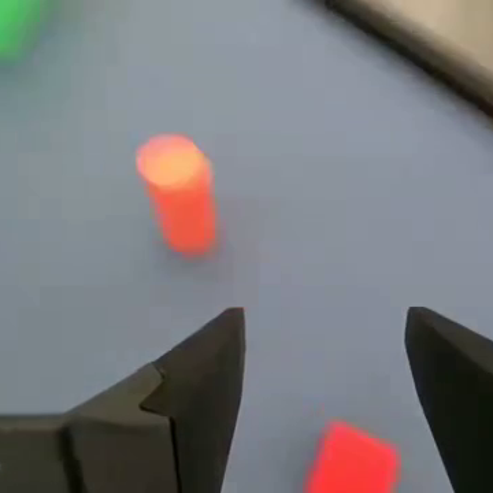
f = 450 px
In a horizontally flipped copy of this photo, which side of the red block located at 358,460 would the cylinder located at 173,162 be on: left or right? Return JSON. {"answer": "right"}
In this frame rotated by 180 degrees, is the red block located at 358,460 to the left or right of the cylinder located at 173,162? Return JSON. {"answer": "left"}
